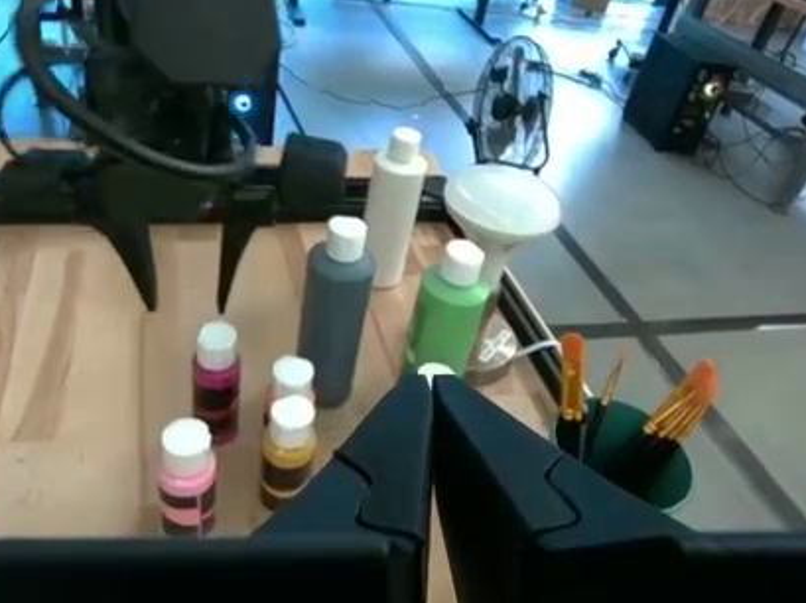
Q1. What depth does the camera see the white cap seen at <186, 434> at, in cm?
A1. 36.2 centimeters

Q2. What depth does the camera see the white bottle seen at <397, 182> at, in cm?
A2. 58.5 centimeters

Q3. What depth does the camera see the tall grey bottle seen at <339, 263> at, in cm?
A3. 44.8 centimeters

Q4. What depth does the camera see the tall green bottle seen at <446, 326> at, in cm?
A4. 45.5 centimeters

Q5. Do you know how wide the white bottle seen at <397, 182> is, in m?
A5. 0.046 meters

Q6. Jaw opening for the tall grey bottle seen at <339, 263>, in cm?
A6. 4.5 centimeters

